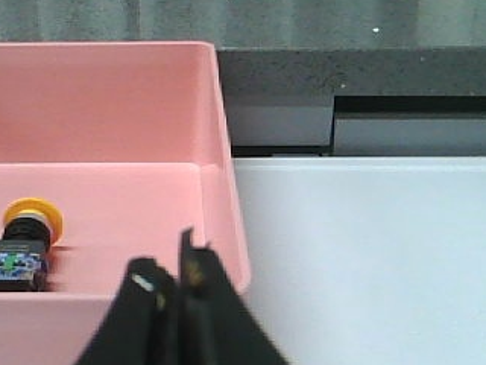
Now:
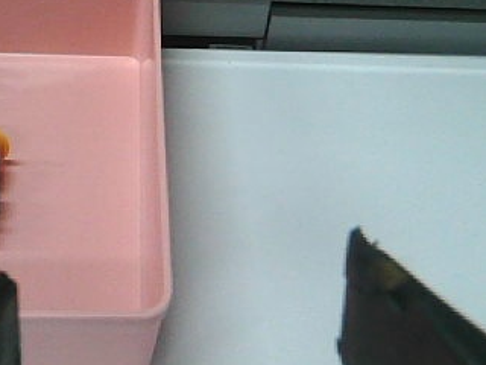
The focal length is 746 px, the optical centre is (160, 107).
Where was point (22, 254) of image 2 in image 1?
hidden
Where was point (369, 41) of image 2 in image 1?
[445, 142]
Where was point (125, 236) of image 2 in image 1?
hidden
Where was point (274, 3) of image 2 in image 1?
[337, 100]
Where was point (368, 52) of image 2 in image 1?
[445, 155]
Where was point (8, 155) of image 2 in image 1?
[60, 239]
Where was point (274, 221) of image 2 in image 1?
[365, 298]
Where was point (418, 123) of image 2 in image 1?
out of view
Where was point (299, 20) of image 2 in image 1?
[367, 120]
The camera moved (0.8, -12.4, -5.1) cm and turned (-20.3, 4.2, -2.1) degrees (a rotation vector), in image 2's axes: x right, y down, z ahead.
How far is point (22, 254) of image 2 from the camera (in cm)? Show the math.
In image 1: hidden, so can't triangulate
Depth by eye ≈ 47.5 cm
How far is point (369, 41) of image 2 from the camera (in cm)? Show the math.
In image 1: (445, 142)
Lens distortion: small
Corrected for the turn = (445, 142) rotated by (20.3, -4.2, 2.1) degrees = (398, -117)
Parallax in y = -117 − 41 = -158 px
Pixels from centre = -117 − 107 = -224 px
Depth = (focal length × move down − pixels from centre × move ahead) / parallax = (746 × (-12.4) − (-224) × (-5.1)) / (-158) = (-9250.4 − 1142.4) / (-158) = -10392.8 / (-158) = 65.8 cm
